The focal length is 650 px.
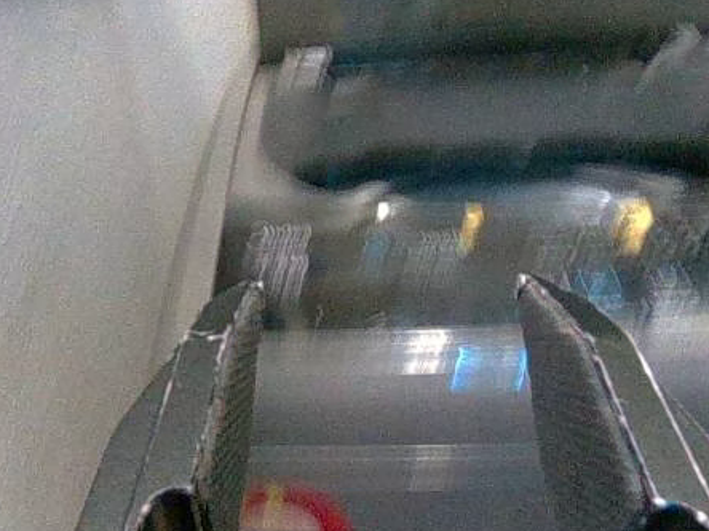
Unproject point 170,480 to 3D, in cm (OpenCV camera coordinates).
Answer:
(-2.0, 2.3, 7.0)

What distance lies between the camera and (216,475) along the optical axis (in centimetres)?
7.7

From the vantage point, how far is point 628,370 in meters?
0.084

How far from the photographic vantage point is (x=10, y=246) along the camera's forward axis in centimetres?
33.8

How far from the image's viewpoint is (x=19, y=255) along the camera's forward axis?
0.349 metres

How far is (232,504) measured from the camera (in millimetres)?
83

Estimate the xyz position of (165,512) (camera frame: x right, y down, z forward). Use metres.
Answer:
(-0.020, 0.026, 0.069)

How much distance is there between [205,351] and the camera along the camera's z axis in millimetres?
86

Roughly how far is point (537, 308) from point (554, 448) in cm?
2.1

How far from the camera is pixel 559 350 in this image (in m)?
0.095

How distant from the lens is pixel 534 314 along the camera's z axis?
0.106 meters

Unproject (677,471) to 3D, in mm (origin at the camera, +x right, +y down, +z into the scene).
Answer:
(34, 22, 73)

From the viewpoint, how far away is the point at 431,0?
1.859ft
